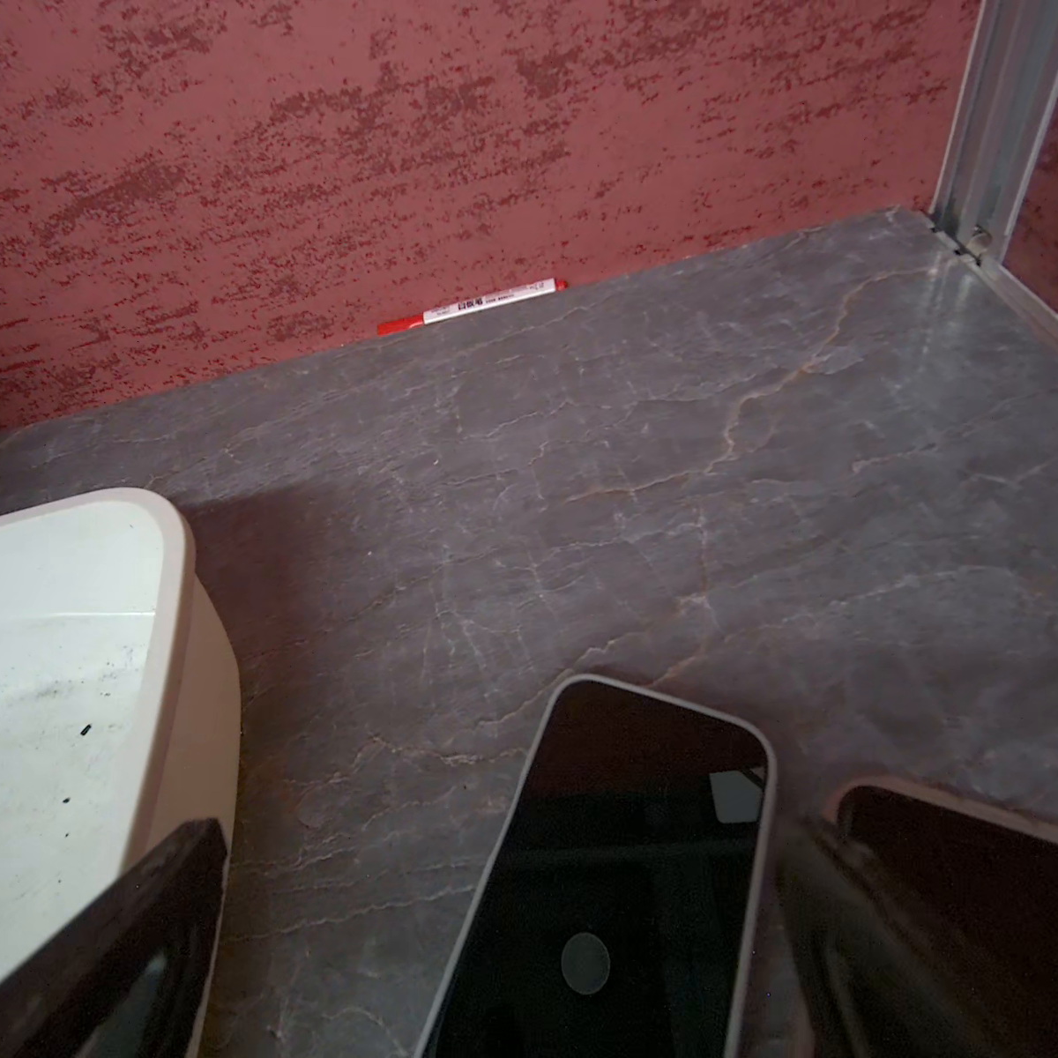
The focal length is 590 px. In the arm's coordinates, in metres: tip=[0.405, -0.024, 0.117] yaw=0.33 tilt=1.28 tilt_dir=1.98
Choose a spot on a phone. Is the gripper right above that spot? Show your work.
Phone: pixel (604, 945)
Where the gripper would land: (591, 992)
Error right in the image ≈ 0.005 m
Error up in the image ≈ 0.010 m
Image right, in the arm's axes = (cos(yaw), sin(yaw)) = (cos(0.33), sin(0.33)) = (0.946, 0.324)
Image up, in the arm's axes = (-sin(yaw), cos(yaw)) = (-0.324, 0.946)
Move = error right · image right + error up · image up = 0.005 · (0.946, 0.324) + 0.010 · (-0.324, 0.946) = (0.001, 0.011) m
New position = tip + move = (0.405, -0.024) + (0.001, 0.011) = (0.406, -0.013) m
Distance to move = √(0.001² + 0.011²) = 0.011 m
Lined up (within 0.02 m)? 0.011 < 0.02, so yes
